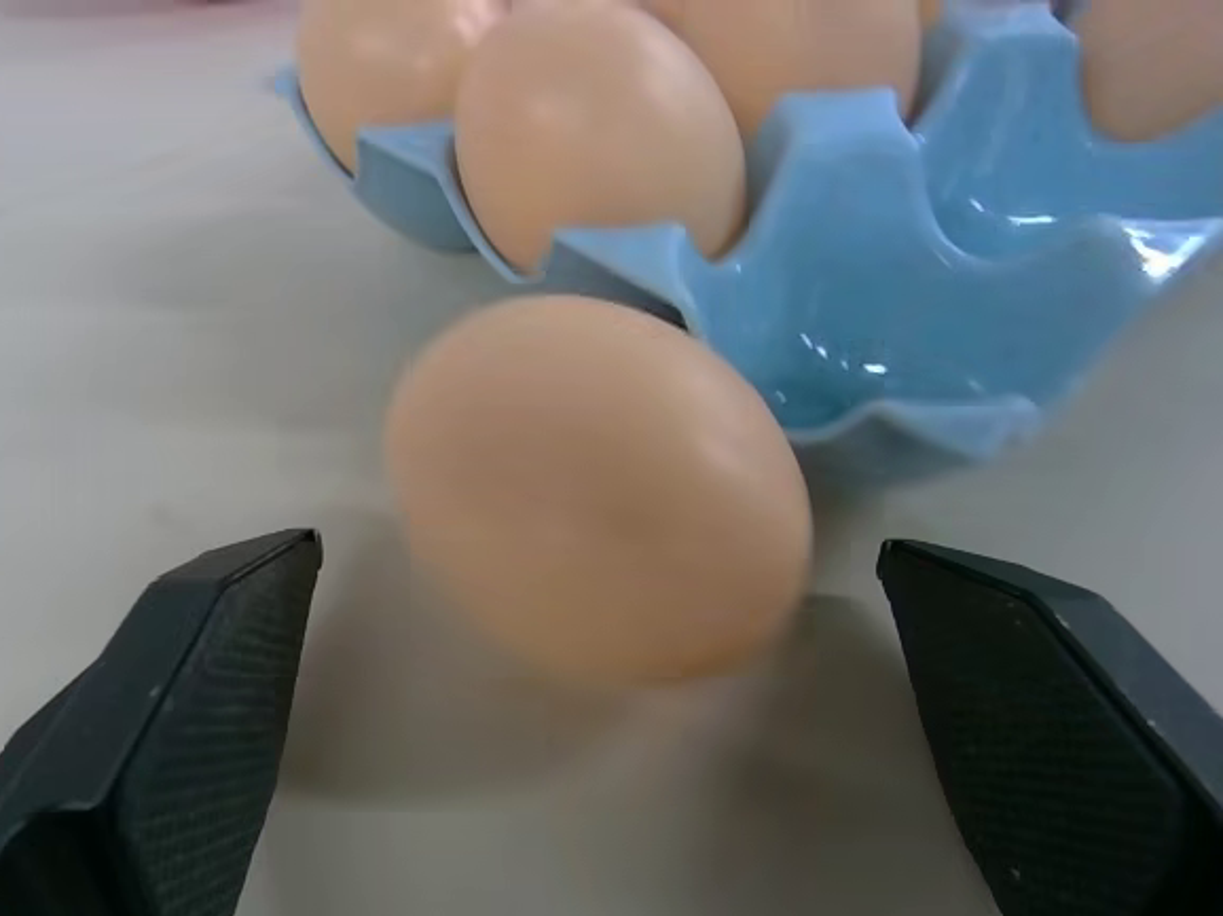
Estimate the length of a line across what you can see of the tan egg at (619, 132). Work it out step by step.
Physical size ≈ 4.0 cm
Endpoints: (458, 144), (735, 125)
Apparent size = √((735 - 458)² + (144 - 125)²) = 278 px
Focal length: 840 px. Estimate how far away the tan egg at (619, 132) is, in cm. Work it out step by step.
Distance from the camera = focal length · physical size / apparent size = 840 · 4.0 / 278 = 12.1 cm
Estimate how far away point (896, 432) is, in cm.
8.5
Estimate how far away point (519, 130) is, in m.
0.114
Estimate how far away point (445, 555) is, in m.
0.088
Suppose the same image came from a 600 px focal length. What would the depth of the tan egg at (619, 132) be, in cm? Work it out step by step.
Distance from the camera = focal length · physical size / apparent size = 600 · 4.0 / 278 = 8.6 cm
